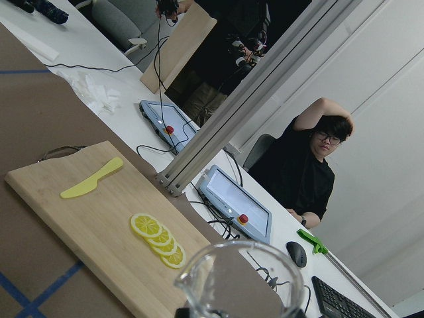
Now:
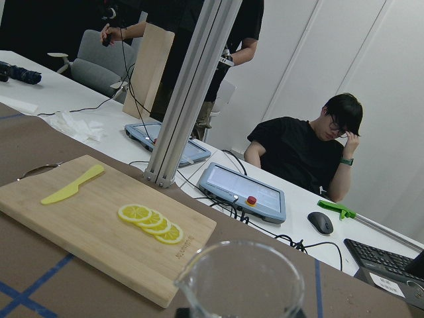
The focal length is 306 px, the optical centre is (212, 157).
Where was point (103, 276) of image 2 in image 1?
[107, 293]
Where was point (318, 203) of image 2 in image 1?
[298, 232]
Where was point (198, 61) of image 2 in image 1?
[252, 93]
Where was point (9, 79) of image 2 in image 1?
[34, 11]
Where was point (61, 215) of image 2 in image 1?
[78, 215]
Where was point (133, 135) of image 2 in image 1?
[146, 114]
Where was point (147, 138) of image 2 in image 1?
[160, 121]
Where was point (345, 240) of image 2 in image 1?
[313, 278]
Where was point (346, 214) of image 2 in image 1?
[319, 250]
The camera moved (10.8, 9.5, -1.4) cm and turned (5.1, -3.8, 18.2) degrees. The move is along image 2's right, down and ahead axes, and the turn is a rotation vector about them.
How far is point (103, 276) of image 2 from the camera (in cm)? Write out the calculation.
Same point in image 1: (107, 293)
Lens distortion: small
With the camera's turn undone = (107, 293) rotated by (-5.1, 3.8, -18.2) degrees = (178, 348)
Disparity in x = 178 - 103 = 75 px
Pixels from centre = 178 - 212 = -34 px
Depth = (focal length · move right - pixels from centre · move ahead) / disparity = (306 · 10.8 - (-34) · (-1.4)) / 75 = (3304.8 - 47.6) / 75 = 3257.2 / 75 = 43.4 cm
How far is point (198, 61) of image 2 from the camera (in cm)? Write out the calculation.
Same point in image 1: (252, 93)
Lens distortion: small
With the camera's turn undone = (252, 93) rotated by (-5.1, 3.8, -18.2) degrees = (254, 108)
Disparity in x = 254 - 198 = 56 px
Pixels from centre = 254 - 212 = 42 px
Depth = (focal length · move right - pixels from centre · move ahead) / disparity = (306 · 10.8 - 42 · (-1.4)) / 56 = (3304.8 - (-58.8)) / 56 = 3363.6 / 56 = 60.1 cm
